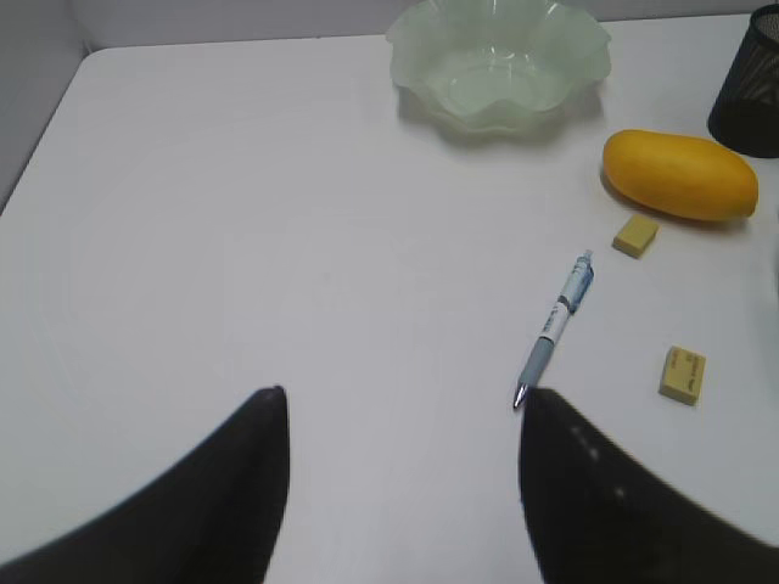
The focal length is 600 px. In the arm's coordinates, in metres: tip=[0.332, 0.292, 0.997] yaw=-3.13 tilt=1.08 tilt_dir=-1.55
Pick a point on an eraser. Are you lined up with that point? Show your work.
Eraser: at (683, 374)
Spot straight below the gripper: below the picture
Gap right in the picture ~ 0.182 m
Gap up in the picture ~ 0.148 m
Picture right, in the arm's axes = (cos(yaw), sin(yaw)) = (cos(-3.13), sin(-3.13)) = (-1.000, -0.012)
Picture up, in the arm's axes = (-sin(yaw), cos(yaw)) = (0.012, -1.000)
Move = gap right * picture right + gap up * picture up = 0.182 * (-1.000, -0.012) + 0.148 * (0.012, -1.000) = (-0.180, -0.150) m
Target = tip + move = (0.332, 0.292) + (-0.180, -0.150) = (0.152, 0.142) m
Distance to move = sqrt((-0.180)**2 + (-0.150)**2) = 0.234 m
Lined up (within 0.02 m)? 0.234 >= 0.02, so no
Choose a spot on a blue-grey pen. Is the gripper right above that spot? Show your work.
Blue-grey pen: at (582, 274)
Spot straight below the gripper: below the picture
Gap right in the picture ~ 0.136 m
Gap up in the picture ~ 0.232 m
Picture right, in the arm's axes = (cos(yaw), sin(yaw)) = (cos(-3.13), sin(-3.13)) = (-1.000, -0.012)
Picture up, in the arm's axes = (-sin(yaw), cos(yaw)) = (0.012, -1.000)
Move = gap right * picture right + gap up * picture up = 0.136 * (-1.000, -0.012) + 0.232 * (0.012, -1.000) = (-0.133, -0.234) m
Target = tip + move = (0.332, 0.292) + (-0.133, -0.234) = (0.199, 0.058) m
Distance to move = sqrt((-0.133)**2 + (-0.234)**2) = 0.269 m
Lined up (within 0.02 m)? 0.269 >= 0.02, so no
